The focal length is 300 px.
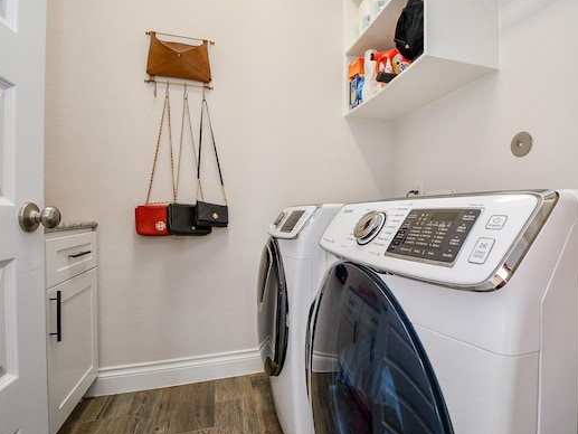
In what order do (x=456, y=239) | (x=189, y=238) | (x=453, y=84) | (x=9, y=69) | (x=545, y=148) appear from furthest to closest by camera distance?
1. (x=189, y=238)
2. (x=453, y=84)
3. (x=545, y=148)
4. (x=9, y=69)
5. (x=456, y=239)

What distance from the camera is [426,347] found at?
0.45 meters

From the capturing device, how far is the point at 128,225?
5.32 ft

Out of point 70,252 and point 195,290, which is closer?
point 70,252

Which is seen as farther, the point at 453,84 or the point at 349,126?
the point at 349,126

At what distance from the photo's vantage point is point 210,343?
1.72 m

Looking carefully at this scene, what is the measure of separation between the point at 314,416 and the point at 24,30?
1236 millimetres

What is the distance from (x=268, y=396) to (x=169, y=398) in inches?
19.3

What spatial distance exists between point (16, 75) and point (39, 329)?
0.62 m

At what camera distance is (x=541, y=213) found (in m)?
0.36

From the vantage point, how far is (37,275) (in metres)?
0.81

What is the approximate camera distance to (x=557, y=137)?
913 millimetres

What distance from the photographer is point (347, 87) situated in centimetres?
182

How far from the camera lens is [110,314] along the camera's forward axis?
1.62 meters

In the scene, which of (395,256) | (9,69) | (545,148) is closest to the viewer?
(395,256)

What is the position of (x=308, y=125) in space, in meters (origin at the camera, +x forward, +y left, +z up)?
(1.80, -0.13, 0.56)

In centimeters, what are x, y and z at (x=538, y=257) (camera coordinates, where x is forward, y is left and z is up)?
(35, -32, -5)

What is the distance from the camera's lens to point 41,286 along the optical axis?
0.84 meters

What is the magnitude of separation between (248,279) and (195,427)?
0.71 meters

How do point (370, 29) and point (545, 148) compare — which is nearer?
point (545, 148)

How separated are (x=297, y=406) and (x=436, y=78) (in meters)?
1.41

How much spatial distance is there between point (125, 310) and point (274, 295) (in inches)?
37.2

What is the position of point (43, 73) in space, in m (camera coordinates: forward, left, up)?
(0.84, 0.64, 0.38)
